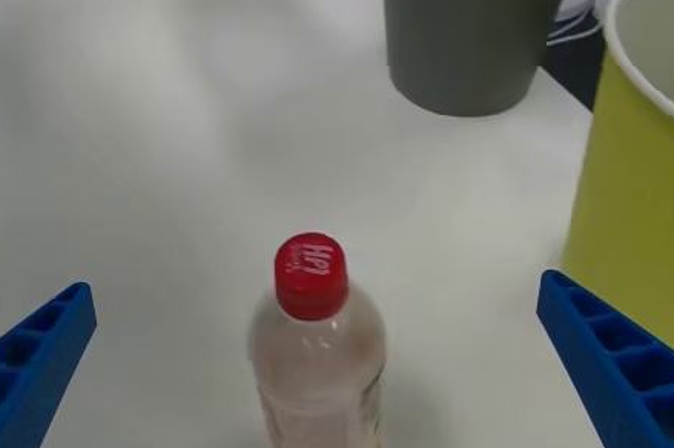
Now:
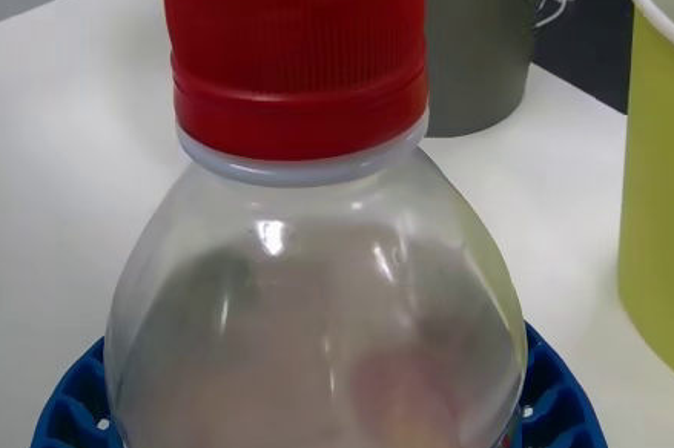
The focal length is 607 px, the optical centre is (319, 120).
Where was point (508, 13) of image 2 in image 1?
[523, 21]
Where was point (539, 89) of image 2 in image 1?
[541, 91]
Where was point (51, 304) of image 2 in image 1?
[99, 186]
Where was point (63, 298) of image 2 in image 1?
[110, 183]
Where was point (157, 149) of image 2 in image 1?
[203, 79]
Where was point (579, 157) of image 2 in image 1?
[559, 155]
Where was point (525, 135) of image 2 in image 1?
[518, 128]
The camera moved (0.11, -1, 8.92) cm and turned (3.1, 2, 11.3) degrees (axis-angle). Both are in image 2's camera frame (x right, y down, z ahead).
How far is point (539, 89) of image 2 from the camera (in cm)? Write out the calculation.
Same point in image 1: (541, 91)
Lens distortion: small
With the camera's turn undone = (541, 91) rotated by (-3.1, -2, -11.3) degrees = (510, 84)
Disparity in x = 510 - 539 = -29 px
Pixels from centre = 510 - 319 = 191 px
Depth = (focal length * move right - pixels from centre * move ahead) / disparity = (607 * 0.11 - 191 * 8.92) / (-29) = (66.77 - 1703.72) / (-29) = -1636.95 / (-29) = 56.4 cm
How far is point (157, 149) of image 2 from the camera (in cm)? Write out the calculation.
Same point in image 1: (203, 79)
Lens distortion: small
With the camera's turn undone = (203, 79) rotated by (-3.1, -2, -11.3) degrees = (179, 137)
Disparity in x = 179 - 157 = 22 px
Pixels from centre = 179 - 319 = -140 px
Depth = (focal length * move right - pixels from centre * move ahead) / disparity = (607 * 0.11 - (-140) * 8.92) / 22 = (66.77 - (-1248.8)) / 22 = 1315.57 / 22 = 59.8 cm
